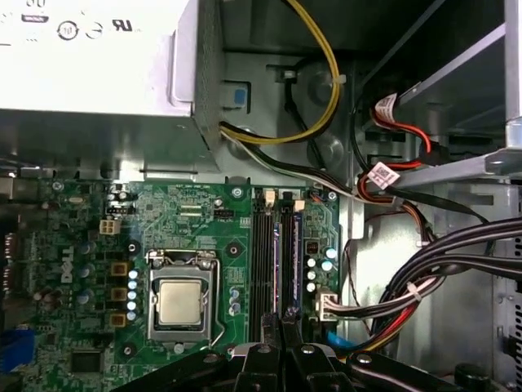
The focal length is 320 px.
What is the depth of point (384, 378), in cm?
9.6
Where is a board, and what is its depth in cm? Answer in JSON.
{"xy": [188, 216], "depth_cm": 24.2}
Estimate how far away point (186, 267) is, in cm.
23.5
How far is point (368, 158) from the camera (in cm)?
25.8
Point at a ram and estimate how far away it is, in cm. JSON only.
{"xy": [277, 261], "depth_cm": 23.8}
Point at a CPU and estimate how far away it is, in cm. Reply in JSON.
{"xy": [181, 301], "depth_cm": 23.3}
